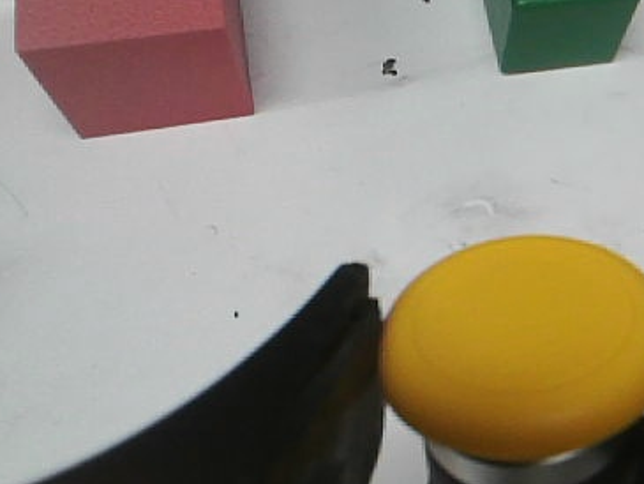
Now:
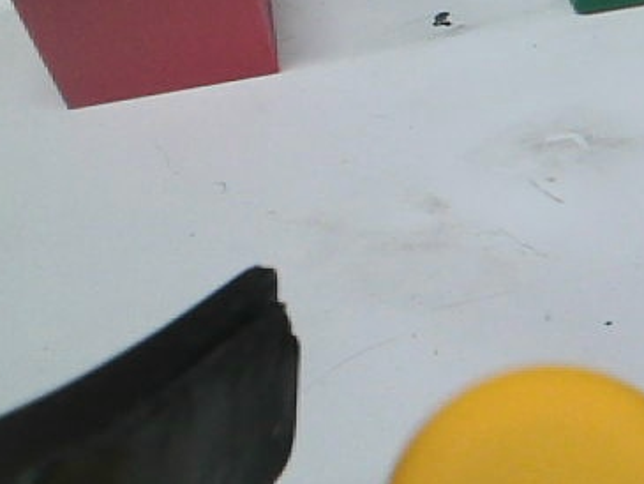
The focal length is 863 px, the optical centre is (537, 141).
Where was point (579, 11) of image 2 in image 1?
[503, 71]
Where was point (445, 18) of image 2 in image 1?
[392, 66]
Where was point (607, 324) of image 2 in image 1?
hidden
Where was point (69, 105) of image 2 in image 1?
[81, 135]
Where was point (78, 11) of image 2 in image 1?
[95, 91]
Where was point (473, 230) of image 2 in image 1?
[402, 285]
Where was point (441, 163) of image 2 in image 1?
[382, 221]
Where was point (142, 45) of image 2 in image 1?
[144, 106]
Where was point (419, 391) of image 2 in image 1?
hidden
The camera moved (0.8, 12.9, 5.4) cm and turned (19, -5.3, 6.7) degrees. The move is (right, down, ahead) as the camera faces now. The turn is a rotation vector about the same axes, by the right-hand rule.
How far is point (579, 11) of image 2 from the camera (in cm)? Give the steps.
Same point in image 1: (503, 71)
Lens distortion: small
With the camera's turn undone = (503, 71) rotated by (-19, 5.3, -6.7) degrees = (593, 361)
Shift in y = 361 - 11 = 350 px
Pixels from centre = 361 - 141 = 220 px
Depth = (focal length × move down - pixels from centre × move ahead) / shift = (863 × 12.9 - 220 × 5.4) / 350 = (11132.7 - 1188) / 350 = 9944.7 / 350 = 28.4 cm
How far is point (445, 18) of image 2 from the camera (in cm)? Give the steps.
Same point in image 1: (392, 66)
Lens distortion: small
With the camera's turn undone = (392, 66) rotated by (-19, 5.3, -6.7) degrees = (480, 369)
Shift in y = 369 - 18 = 351 px
Pixels from centre = 369 - 141 = 228 px
Depth = (focal length × move down - pixels from centre × move ahead) / shift = (863 × 12.9 - 228 × 5.4) / 351 = (11132.7 - 1231.2) / 351 = 9901.5 / 351 = 28.2 cm
